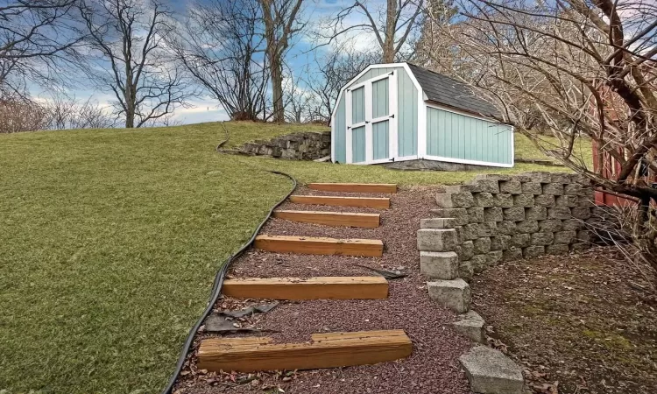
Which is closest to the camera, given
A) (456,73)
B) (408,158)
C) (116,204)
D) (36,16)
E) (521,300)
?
(456,73)

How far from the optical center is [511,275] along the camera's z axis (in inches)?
149

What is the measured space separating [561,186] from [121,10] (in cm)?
1855

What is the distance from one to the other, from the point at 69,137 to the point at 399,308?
359 inches

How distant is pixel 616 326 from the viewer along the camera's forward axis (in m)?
2.86

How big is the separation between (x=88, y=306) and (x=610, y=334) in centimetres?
360

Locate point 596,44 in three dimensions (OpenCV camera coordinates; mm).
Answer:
(1428, -813, 1937)

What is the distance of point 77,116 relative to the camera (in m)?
17.4

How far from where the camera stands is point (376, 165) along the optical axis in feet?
27.8

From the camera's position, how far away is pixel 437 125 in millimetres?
7984

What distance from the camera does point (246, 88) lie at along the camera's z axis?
38.9 feet

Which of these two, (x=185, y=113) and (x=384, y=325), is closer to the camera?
(x=384, y=325)

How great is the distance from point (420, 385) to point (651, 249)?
1.99 m

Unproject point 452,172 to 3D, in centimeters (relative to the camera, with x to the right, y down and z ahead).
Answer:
(261, -53, 766)

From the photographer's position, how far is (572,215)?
4609 mm

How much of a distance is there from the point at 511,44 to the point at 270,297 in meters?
1.99

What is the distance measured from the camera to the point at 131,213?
11.7 feet

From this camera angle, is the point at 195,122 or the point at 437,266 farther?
the point at 195,122

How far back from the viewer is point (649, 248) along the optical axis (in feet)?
8.09

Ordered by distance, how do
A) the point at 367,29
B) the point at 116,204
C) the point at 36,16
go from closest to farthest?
the point at 116,204 → the point at 36,16 → the point at 367,29

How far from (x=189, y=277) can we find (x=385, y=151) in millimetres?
6451

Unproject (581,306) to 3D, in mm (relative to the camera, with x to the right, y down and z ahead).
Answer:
(2176, 947, 3135)

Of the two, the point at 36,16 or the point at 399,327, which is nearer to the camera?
the point at 399,327
